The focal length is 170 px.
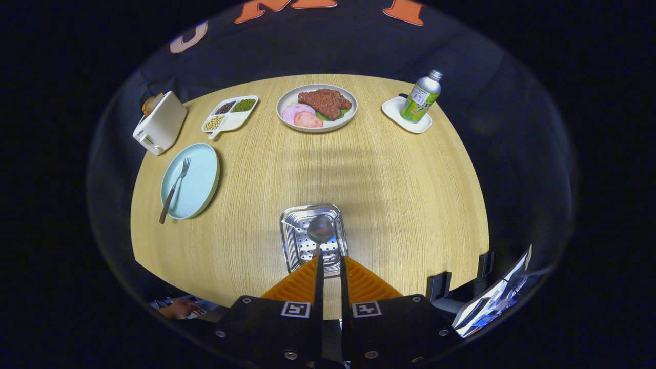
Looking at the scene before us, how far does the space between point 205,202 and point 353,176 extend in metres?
0.311

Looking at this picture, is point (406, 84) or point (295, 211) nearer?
point (295, 211)

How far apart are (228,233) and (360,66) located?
0.781m

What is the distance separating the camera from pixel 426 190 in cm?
32.1

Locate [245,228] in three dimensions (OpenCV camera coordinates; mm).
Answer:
(-164, 82, 281)

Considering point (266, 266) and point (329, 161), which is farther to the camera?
point (329, 161)

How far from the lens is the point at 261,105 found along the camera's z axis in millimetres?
399

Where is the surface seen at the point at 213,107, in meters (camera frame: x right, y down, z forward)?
(-0.415, -0.334, 0.405)

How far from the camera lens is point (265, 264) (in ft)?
0.859

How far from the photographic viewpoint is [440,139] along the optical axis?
379 mm

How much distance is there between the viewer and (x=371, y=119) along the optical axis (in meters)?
0.384

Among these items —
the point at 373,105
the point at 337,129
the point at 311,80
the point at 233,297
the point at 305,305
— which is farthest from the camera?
the point at 311,80

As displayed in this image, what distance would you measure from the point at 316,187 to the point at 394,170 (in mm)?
167

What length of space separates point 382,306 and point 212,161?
0.415 meters

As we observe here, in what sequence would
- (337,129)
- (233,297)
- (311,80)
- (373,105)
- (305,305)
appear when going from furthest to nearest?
(311,80) > (373,105) > (337,129) > (233,297) > (305,305)

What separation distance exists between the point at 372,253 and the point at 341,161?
21.2cm

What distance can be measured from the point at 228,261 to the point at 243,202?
14.2 centimetres

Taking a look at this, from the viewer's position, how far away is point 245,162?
1.074ft

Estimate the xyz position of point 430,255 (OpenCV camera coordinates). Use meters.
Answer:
(0.196, 0.149, 0.271)

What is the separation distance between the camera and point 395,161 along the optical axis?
341 mm

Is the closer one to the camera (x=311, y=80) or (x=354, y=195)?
(x=354, y=195)

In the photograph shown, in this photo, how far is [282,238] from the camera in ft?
0.903

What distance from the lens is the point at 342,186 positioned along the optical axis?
1.034 feet
